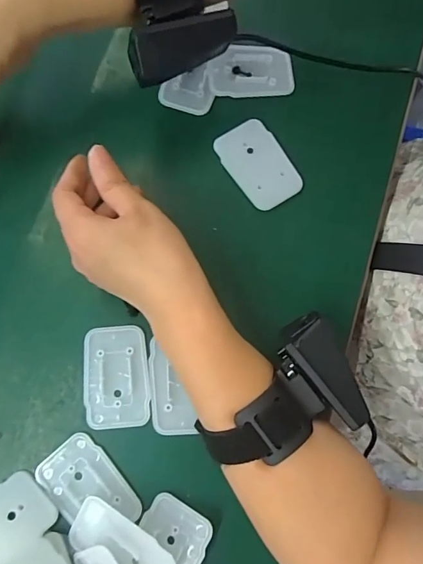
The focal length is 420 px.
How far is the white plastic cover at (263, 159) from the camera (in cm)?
32.6
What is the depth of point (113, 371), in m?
0.295
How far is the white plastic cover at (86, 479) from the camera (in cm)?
28.2
